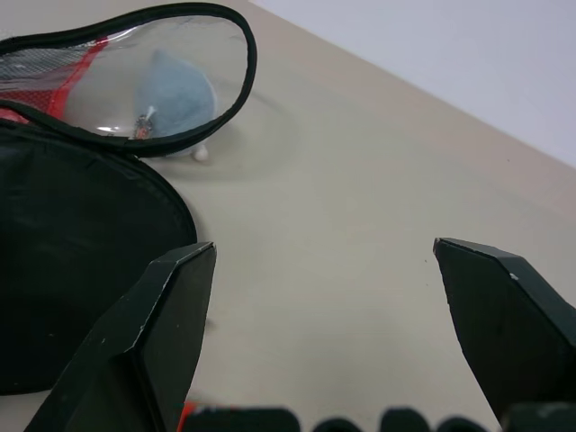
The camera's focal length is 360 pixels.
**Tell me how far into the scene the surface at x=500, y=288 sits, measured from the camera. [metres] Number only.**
0.072

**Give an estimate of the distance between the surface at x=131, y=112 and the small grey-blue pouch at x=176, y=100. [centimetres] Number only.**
3.7

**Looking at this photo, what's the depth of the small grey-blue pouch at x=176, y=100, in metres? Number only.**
0.292

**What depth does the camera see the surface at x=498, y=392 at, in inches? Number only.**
2.8

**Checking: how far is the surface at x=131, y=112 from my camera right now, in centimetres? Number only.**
28.4

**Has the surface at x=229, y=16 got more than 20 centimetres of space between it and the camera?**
yes

